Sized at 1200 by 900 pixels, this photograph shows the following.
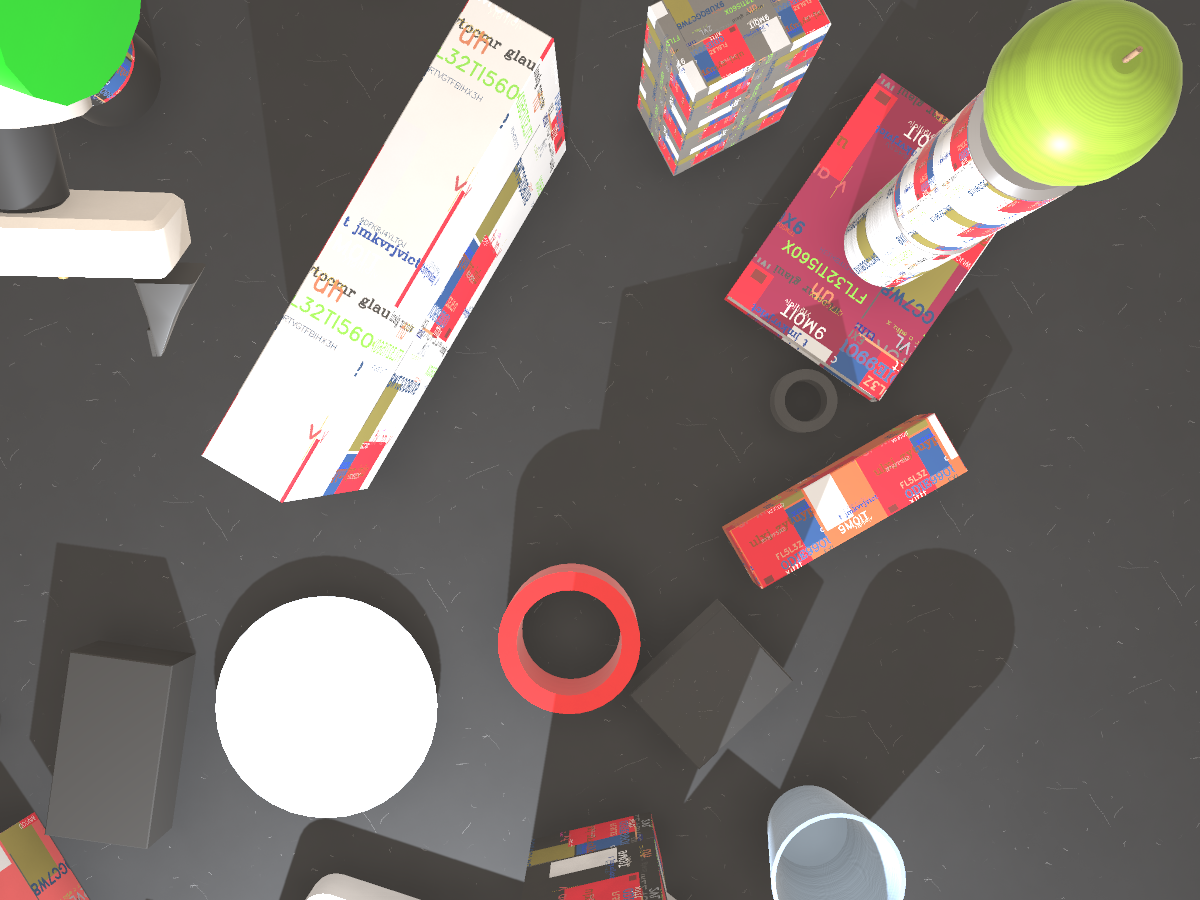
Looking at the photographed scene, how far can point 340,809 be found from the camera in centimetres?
69.5

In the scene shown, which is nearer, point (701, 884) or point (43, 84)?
point (43, 84)

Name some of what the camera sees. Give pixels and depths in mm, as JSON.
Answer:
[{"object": "box", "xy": [401, 265], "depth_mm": 518}, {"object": "plate", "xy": [326, 707], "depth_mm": 706}]

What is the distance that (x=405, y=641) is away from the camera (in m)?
0.695

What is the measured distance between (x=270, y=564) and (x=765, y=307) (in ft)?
1.403

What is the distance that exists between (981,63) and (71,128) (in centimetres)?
70.7

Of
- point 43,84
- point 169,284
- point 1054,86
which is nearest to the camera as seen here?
point 1054,86

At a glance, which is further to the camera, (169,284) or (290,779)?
(290,779)

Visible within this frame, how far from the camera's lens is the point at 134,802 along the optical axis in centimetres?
67.0

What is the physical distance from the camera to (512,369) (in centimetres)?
71.0

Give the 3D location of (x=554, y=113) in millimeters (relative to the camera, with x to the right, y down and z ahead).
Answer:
(-30, -225, 614)

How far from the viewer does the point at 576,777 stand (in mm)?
710

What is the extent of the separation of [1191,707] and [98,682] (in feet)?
2.709

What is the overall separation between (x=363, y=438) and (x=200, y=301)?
0.688ft

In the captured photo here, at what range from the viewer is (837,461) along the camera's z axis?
704mm

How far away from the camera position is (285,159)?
710 millimetres

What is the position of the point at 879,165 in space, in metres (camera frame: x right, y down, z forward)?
(0.210, -0.214, 0.690)

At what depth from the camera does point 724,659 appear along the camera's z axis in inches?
26.47
